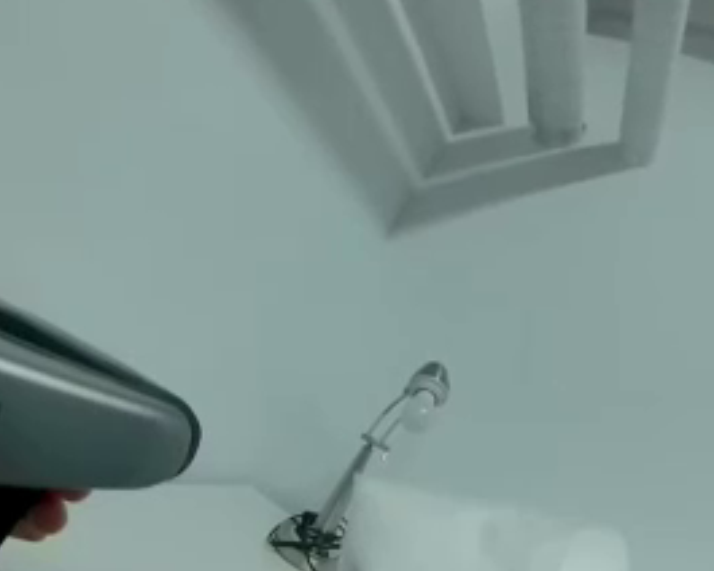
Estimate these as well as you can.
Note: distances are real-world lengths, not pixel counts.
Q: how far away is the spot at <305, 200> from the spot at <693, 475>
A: They're about 90.4 cm apart.
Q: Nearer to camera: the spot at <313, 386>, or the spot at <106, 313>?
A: The nearer one is the spot at <106, 313>.
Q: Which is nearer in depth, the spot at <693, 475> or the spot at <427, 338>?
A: Pretty sure it's the spot at <693, 475>.
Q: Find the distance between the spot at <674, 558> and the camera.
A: 46.0 cm from the camera.
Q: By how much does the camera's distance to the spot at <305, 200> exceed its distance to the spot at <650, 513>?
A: Approximately 31.3 cm.
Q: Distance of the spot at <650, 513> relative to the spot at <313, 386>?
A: They're about 76.8 cm apart.
